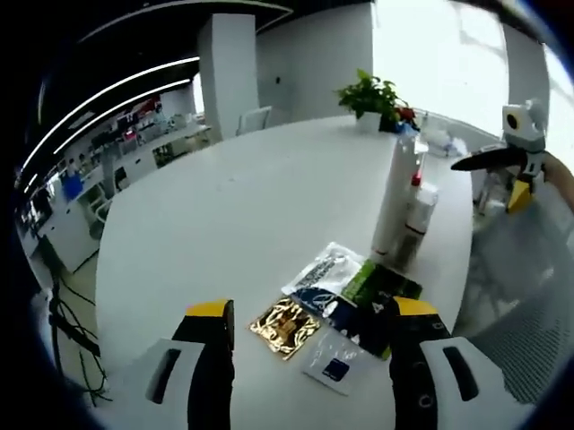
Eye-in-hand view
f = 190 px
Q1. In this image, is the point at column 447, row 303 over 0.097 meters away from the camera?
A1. yes

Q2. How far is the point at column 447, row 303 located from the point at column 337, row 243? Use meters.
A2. 0.203 meters

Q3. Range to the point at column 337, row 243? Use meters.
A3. 0.307 meters

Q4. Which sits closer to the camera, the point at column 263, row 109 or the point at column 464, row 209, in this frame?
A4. the point at column 464, row 209

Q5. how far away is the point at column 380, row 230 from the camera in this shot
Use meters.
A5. 0.224 meters

